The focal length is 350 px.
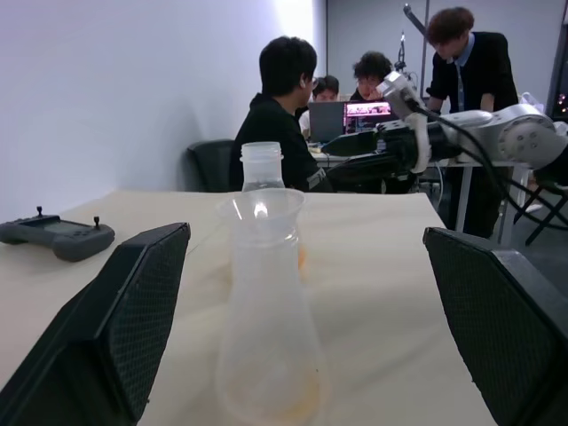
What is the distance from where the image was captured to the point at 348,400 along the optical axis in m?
0.243

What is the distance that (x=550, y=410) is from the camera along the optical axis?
60 mm

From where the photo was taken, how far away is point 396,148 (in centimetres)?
35.4

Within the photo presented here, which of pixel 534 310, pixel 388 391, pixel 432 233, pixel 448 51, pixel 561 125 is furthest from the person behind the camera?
pixel 448 51

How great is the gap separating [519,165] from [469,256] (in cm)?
35.7

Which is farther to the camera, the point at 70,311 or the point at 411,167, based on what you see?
the point at 411,167

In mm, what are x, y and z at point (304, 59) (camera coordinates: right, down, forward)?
(64, -457, 1029)

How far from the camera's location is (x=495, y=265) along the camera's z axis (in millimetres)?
70

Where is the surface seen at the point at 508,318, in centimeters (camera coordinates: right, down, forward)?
(4.3, 2.0, 6.5)

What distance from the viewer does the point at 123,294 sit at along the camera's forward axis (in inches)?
2.46

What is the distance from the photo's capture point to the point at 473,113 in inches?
14.44

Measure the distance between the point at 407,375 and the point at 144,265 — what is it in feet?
0.831

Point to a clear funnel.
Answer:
(260,209)

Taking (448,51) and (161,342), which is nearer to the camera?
(161,342)

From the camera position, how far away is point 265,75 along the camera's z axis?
1.047 meters

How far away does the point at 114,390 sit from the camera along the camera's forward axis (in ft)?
0.200

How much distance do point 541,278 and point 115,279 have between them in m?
0.081

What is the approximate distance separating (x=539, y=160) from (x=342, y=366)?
11.30 inches
